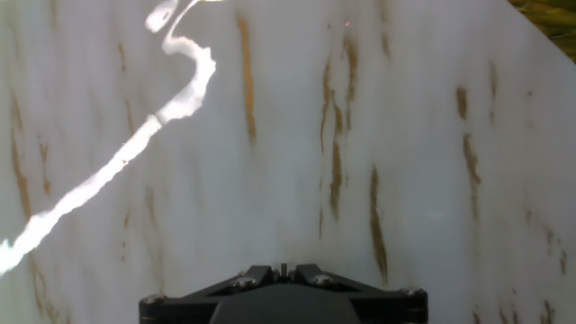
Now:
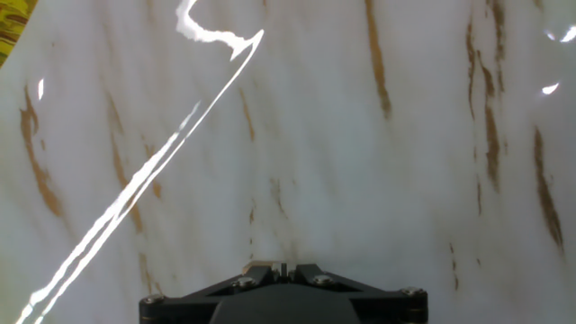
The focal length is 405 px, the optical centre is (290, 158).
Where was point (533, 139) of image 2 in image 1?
[370, 176]
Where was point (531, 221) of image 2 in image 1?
[361, 250]
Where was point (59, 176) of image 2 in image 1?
out of view
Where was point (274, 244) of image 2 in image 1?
[144, 249]
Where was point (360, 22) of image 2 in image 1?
[236, 51]
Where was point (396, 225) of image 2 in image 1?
[249, 242]
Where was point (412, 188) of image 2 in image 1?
[266, 209]
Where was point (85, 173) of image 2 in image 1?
out of view
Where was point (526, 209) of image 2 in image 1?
[358, 238]
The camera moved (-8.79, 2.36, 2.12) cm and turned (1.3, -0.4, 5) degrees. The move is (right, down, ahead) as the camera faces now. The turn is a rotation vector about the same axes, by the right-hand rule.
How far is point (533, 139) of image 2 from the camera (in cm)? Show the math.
Match in image 1: (370, 176)
Lens distortion: small
Corrected for the turn = (370, 176) rotated by (-1.3, 0.4, -5) degrees = (375, 178)
Shift in x = 375 - 533 = -158 px
Pixels from centre = 375 - 290 = 85 px
Depth = (focal length * move right - pixels from centre * move ahead) / shift = (405 * (-8.79) - 85 * 2.12) / (-158) = (-3559.95 - 180.2) / (-158) = -3740.15 / (-158) = 23.7 cm
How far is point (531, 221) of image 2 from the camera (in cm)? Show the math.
Match in image 1: (361, 250)
Lens distortion: small
Corrected for the turn = (361, 250) rotated by (-1.3, 0.4, -5) degrees = (373, 253)
Shift in x = 373 - 531 = -158 px
Pixels from centre = 373 - 290 = 83 px
Depth = (focal length * move right - pixels from centre * move ahead) / shift = (405 * (-8.79) - 83 * 2.12) / (-158) = (-3559.95 - 175.96) / (-158) = -3735.91 / (-158) = 23.6 cm
